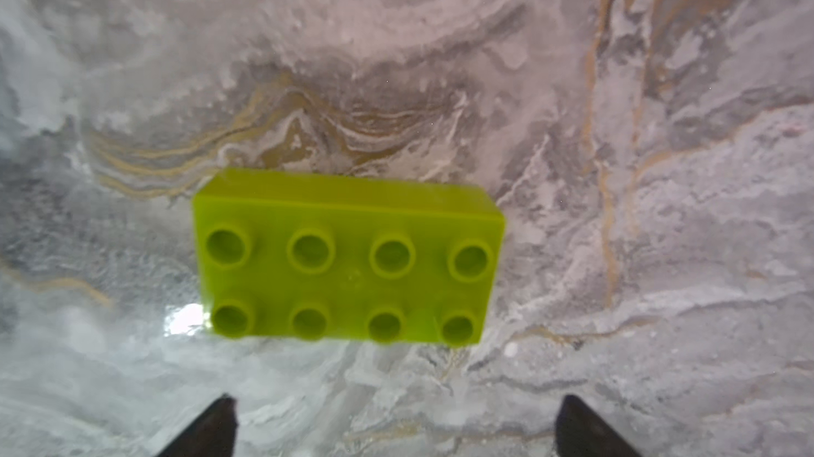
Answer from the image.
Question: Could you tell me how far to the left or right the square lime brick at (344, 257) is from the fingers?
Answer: 1.1 centimetres left.

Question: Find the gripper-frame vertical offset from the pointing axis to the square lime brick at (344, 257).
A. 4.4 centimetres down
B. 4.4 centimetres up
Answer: B.

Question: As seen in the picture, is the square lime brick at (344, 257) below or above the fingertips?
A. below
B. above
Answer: B.

